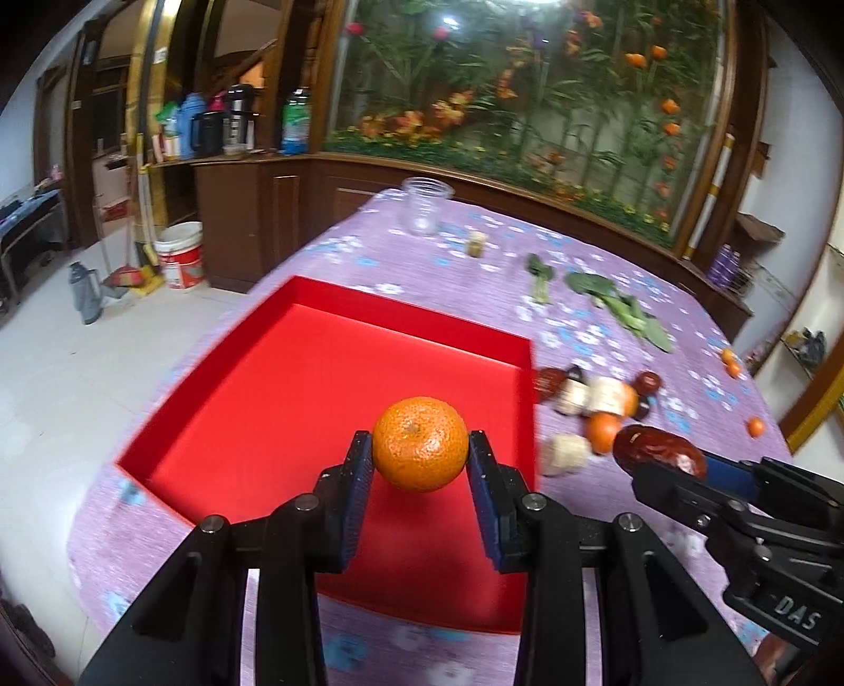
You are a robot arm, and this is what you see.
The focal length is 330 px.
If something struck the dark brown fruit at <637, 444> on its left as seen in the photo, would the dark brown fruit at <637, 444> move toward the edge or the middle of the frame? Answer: The edge.
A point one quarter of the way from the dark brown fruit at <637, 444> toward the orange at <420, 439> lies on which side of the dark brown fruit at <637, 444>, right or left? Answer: Left.
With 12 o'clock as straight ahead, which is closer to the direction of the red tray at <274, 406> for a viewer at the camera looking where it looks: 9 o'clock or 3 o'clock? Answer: 9 o'clock.
